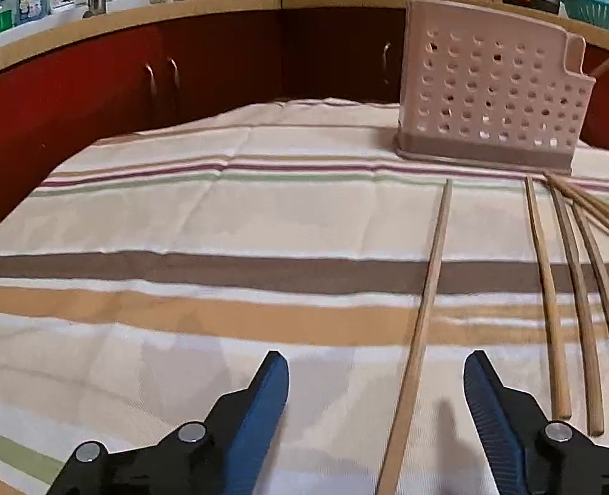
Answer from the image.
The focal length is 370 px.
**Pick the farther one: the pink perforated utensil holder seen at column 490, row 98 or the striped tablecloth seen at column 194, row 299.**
pink perforated utensil holder

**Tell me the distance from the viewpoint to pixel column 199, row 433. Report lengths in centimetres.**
7.7

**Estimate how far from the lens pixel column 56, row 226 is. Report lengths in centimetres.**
27.0

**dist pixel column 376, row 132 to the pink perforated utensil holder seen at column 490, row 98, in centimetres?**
13.6

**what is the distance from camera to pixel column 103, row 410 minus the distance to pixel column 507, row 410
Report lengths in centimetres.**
6.4

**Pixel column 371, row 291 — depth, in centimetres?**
18.7

